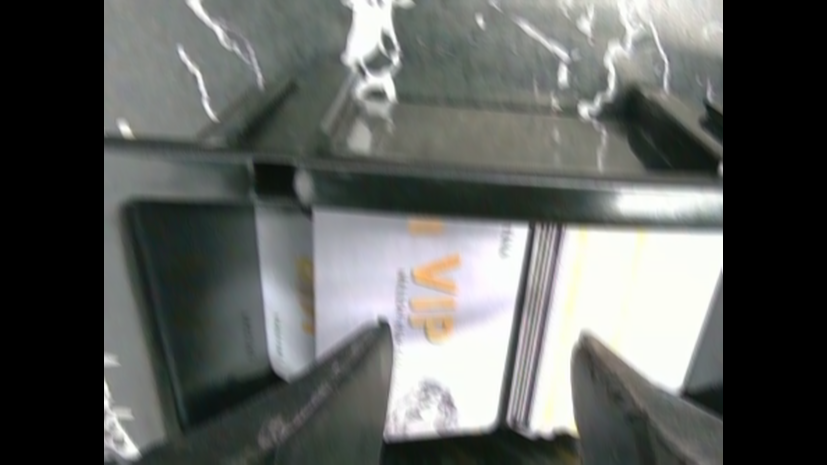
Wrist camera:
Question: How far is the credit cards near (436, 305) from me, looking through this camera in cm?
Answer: 16.1

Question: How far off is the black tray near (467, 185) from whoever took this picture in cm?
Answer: 10.3

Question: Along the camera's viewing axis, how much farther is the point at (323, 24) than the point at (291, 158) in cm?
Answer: 6.7

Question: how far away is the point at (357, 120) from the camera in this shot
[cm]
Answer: 15.3

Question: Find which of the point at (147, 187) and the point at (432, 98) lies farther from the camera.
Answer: point at (432, 98)

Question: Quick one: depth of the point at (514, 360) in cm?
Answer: 17.2

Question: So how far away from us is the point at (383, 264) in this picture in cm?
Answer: 15.5

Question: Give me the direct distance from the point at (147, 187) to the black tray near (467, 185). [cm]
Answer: 5.4

